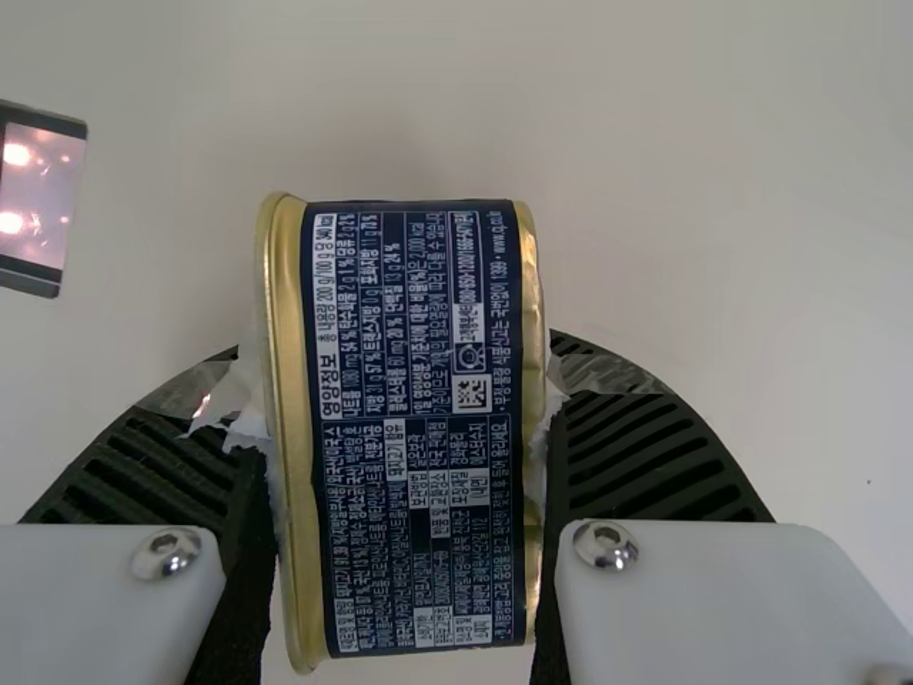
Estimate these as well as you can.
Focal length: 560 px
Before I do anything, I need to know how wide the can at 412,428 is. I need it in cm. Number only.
4.5

